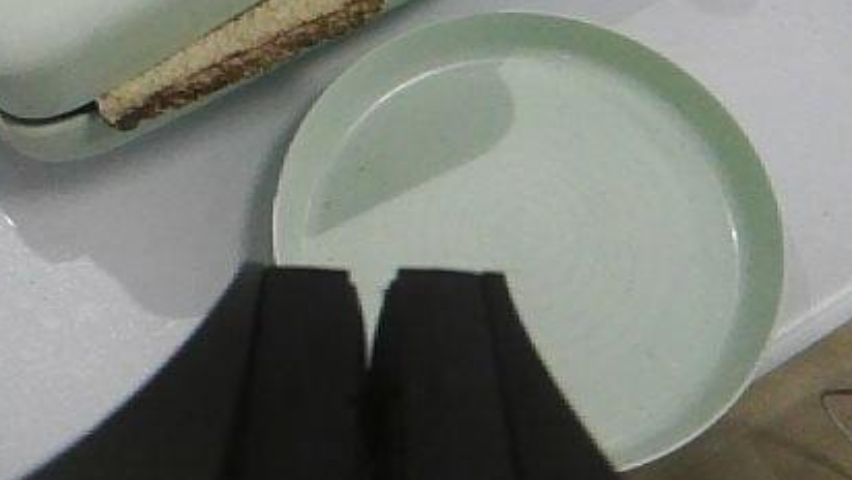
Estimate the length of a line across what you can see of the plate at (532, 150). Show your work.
Physical size ≈ 18.1 cm
Opposite edges: (333, 84), (768, 337)
Size in pixels = √((768 − 333)² + (337 − 84)²) = 503 px
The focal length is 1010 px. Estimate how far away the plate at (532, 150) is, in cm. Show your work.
Depth = focal length × physical size ÷ size in pixels = 1010 × 18.1 ÷ 503 = 36.3 cm
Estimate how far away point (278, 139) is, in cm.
41.2
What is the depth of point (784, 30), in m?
0.436
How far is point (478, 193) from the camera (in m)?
0.392
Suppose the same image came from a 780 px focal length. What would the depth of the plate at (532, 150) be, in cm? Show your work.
Depth = focal length × physical size ÷ size in pixels = 780 × 18.1 ÷ 503 = 28.1 cm
